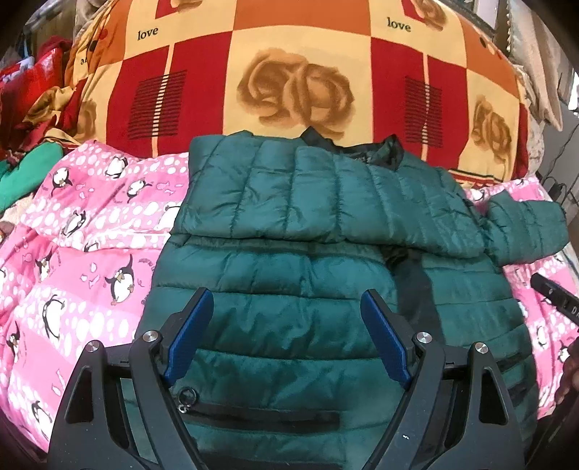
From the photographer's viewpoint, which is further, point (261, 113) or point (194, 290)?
point (261, 113)

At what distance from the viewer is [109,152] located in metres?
0.300

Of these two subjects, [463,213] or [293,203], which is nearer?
[293,203]

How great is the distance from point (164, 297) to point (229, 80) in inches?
14.17

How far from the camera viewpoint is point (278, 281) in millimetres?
171

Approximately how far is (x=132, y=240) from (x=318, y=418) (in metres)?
0.243

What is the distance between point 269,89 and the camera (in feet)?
1.043

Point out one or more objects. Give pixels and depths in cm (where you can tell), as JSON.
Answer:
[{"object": "big quilt", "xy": [290, 72], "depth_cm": 30.8}, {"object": "dark green quilted puffer jacket", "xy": [290, 231], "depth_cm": 19.2}, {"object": "pink penguin-print bedspread", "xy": [83, 253]}, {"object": "zip pocket", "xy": [253, 412], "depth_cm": 10.7}]

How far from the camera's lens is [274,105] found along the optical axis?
32.9 centimetres

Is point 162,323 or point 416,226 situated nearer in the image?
point 162,323

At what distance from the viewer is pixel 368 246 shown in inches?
8.22

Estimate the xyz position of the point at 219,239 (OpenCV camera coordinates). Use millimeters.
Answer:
(-60, 3, 189)

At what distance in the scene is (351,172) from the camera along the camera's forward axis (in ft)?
0.833

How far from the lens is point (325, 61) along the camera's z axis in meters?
0.300

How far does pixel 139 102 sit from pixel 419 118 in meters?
0.556

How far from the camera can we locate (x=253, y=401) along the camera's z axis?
0.369ft

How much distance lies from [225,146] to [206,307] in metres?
0.204

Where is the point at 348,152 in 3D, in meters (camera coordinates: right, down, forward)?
(0.101, -0.138, 0.337)
